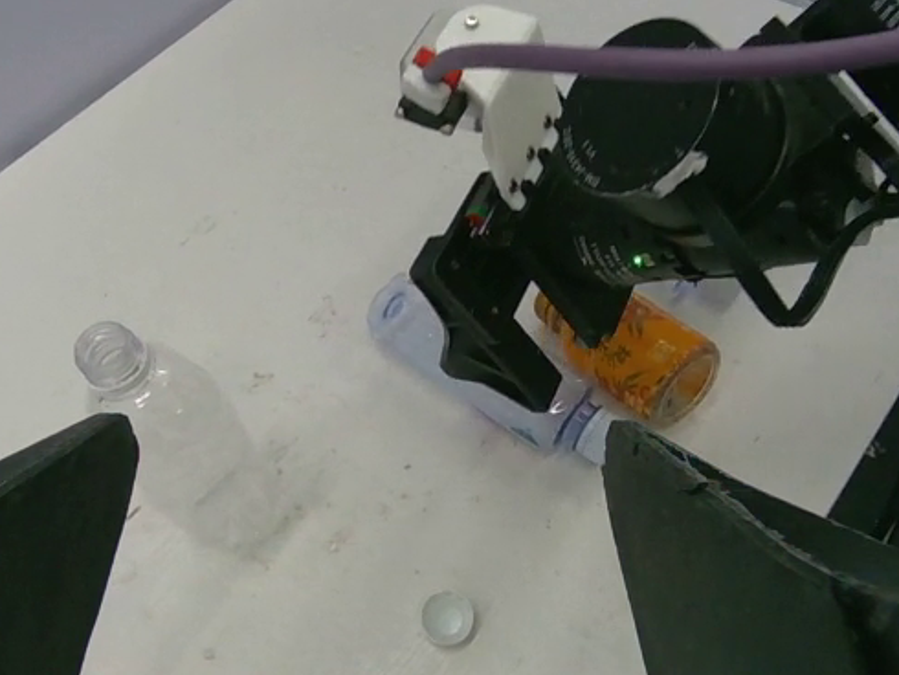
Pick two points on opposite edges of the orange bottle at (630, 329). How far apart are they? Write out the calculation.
True size ≈ 6.0 cm
Opposite edges: (596, 381), (650, 300)
Apparent size = √((650 − 596)² + (381 − 300)²) = 97 px
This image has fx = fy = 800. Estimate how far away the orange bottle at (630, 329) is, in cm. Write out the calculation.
Distance from the camera = focal length × true size / apparent size = 800 × 6.0 / 97 = 49.5 cm
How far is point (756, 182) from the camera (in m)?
0.256
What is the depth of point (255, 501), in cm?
51.8
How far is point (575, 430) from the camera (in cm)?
48.4
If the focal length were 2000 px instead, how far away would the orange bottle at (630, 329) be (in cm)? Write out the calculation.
Distance from the camera = focal length × true size / apparent size = 2000 × 6.0 / 97 = 123.7 cm
